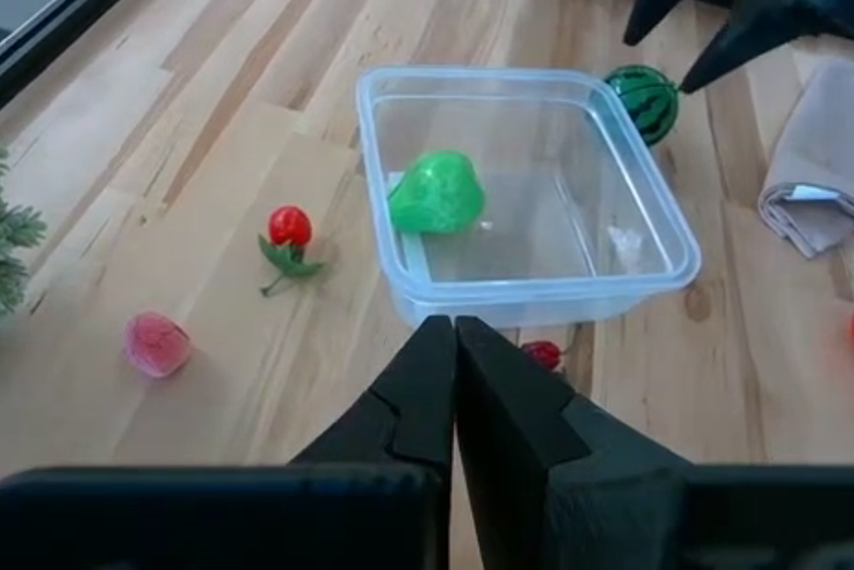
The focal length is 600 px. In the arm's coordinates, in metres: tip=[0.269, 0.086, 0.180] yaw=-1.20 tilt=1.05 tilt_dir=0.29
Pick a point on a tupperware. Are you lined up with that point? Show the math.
Tupperware: at (524, 192)
Spot straight below the gripper: below the image
Error right in the image ~ 0.095 m
Error up in the image ~ 0.237 m
Image right, in the arm's axes = (cos(yaw), sin(yaw)) = (cos(-1.20), sin(-1.20)) = (0.362, -0.932)
Image up, in the arm's axes = (-sin(yaw), cos(yaw)) = (0.932, 0.362)
Move = error right * image right + error up * image up = 0.095 * (0.362, -0.932) + 0.237 * (0.932, 0.362) = (0.255, -0.003) m
New position = tip + move = (0.269, 0.086) + (0.255, -0.003) = (0.524, 0.083) m
Distance to move = sqrt(0.255**2 + (-0.003)**2) = 0.255 m
Lined up (within 0.02 m)? 0.255 >= 0.02, so no
